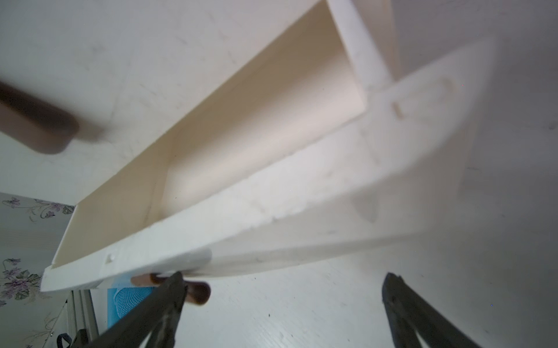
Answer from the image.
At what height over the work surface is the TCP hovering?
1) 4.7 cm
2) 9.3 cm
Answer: 2)
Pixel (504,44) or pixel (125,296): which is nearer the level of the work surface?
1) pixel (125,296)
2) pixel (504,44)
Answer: 2)
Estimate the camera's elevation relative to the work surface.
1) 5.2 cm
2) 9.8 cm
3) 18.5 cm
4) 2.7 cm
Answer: 3)
